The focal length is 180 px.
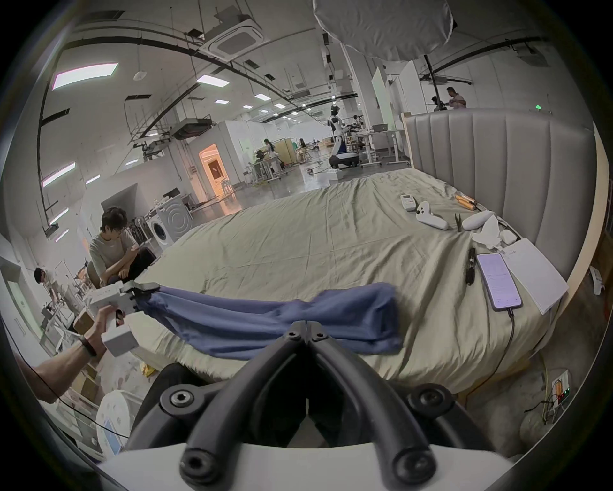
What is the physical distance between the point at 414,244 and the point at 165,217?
10.273 ft

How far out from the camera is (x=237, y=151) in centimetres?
615.4

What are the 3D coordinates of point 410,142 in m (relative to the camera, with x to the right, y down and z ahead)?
(0.651, -0.646, 0.895)

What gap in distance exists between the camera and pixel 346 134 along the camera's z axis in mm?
3922

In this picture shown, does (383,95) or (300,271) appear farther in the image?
(383,95)

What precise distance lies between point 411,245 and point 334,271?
0.222 metres

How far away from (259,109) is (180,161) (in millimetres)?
3890

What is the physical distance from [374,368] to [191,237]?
4.582ft

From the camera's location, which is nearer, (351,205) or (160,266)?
(351,205)

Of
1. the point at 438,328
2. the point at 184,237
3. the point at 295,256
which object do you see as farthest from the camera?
the point at 184,237

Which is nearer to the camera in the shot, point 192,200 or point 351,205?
point 351,205

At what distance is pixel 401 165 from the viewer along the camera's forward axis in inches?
120.02

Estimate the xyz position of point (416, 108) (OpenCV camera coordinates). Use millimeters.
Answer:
(1703, -2121, 1936)

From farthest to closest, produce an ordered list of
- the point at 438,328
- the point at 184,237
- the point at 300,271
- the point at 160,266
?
the point at 184,237 → the point at 160,266 → the point at 300,271 → the point at 438,328

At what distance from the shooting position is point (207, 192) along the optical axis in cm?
696.1

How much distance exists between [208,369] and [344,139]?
4524 millimetres

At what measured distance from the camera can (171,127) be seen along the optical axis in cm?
490.1

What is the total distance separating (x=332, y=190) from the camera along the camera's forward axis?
3.409 ft

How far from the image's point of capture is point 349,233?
0.575m

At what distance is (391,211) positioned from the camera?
61.6cm

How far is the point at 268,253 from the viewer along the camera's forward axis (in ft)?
2.045

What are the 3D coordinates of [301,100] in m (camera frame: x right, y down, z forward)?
(-0.192, -5.729, 5.698)

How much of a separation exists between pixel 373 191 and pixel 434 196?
30.4 cm
